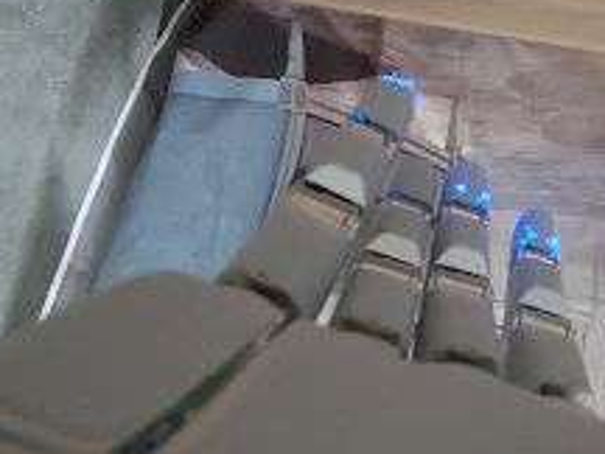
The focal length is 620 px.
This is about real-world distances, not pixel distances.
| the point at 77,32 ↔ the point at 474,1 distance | 36 cm |
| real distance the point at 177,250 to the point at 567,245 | 35 cm |
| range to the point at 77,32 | 66 cm |
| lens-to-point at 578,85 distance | 55 cm |
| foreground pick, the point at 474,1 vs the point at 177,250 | The point at 474,1 |
